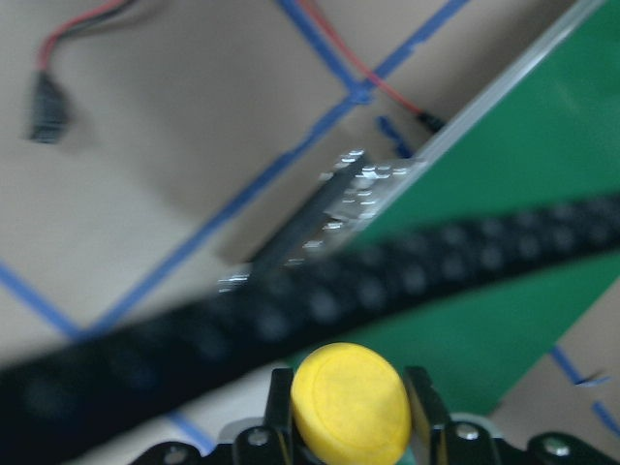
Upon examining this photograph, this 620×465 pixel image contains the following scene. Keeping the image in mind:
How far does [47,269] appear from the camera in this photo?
277 mm

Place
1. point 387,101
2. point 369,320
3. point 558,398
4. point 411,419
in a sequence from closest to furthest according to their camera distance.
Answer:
point 411,419 → point 369,320 → point 387,101 → point 558,398

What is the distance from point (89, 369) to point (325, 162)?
0.653ft

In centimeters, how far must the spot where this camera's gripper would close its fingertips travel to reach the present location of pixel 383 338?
9.9

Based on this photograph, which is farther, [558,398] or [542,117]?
[558,398]

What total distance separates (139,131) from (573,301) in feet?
0.953

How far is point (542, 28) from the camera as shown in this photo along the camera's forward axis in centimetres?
33.1

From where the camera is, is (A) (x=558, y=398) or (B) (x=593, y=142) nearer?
(B) (x=593, y=142)

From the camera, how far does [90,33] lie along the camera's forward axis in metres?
0.263

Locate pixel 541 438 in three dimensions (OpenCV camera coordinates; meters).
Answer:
(0.055, 0.049, 0.108)

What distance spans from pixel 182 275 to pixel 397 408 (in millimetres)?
195

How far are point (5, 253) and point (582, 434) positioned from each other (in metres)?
0.479

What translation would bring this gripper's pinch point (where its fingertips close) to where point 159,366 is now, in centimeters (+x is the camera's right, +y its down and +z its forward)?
(-7.1, -0.7, 1.1)

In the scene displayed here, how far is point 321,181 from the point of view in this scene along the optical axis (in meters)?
0.309

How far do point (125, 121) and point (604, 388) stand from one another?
1.466ft

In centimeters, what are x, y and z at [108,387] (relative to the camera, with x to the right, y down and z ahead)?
(-7.1, 5.3, 15.6)

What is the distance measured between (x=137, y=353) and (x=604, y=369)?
0.404 meters

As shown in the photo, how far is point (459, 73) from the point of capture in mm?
321

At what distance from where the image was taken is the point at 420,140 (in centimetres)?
32.2

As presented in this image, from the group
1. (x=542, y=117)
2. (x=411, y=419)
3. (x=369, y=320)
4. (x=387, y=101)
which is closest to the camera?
(x=411, y=419)

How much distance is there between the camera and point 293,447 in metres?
0.134

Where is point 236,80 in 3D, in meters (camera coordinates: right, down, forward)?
(-0.048, -0.098, 0.287)

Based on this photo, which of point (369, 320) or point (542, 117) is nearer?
point (369, 320)

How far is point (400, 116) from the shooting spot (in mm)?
315

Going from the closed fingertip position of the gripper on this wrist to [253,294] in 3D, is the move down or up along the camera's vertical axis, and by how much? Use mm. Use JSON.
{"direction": "up", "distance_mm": 29}

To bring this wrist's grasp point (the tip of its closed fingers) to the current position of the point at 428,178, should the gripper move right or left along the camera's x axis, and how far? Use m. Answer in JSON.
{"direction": "right", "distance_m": 0.052}

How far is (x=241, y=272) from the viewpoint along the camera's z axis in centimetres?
24.6
